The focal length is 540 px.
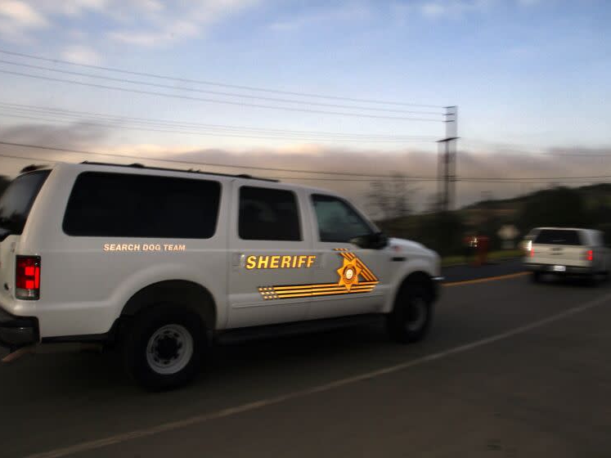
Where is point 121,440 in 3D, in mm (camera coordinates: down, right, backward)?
(1563, -1361, -3993)

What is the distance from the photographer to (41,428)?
420 centimetres

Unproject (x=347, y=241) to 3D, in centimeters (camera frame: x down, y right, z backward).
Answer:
(15, 51, -656)

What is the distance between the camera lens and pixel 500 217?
63.5 meters

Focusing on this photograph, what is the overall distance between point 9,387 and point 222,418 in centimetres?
229

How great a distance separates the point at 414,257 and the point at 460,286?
23.6 feet

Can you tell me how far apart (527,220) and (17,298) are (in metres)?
79.7

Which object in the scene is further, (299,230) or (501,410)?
(299,230)

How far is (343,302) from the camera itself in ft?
21.3

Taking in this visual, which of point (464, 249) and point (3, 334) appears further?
point (464, 249)

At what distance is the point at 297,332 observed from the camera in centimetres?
600

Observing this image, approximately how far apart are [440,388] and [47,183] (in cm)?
414

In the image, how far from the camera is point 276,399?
4993mm

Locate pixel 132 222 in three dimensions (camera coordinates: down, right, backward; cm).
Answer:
(-6, -156, -489)

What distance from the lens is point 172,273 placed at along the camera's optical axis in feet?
16.5

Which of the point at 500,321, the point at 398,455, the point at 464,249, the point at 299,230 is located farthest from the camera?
the point at 464,249

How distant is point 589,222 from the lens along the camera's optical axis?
78531mm

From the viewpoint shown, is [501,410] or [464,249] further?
[464,249]

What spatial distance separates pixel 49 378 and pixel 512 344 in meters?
5.85

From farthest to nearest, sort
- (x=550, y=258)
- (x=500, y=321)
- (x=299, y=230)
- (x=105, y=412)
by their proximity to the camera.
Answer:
(x=550, y=258), (x=500, y=321), (x=299, y=230), (x=105, y=412)

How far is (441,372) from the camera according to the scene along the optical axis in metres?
6.02

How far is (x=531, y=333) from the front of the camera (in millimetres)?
8338

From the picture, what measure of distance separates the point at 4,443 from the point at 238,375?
2.34 metres
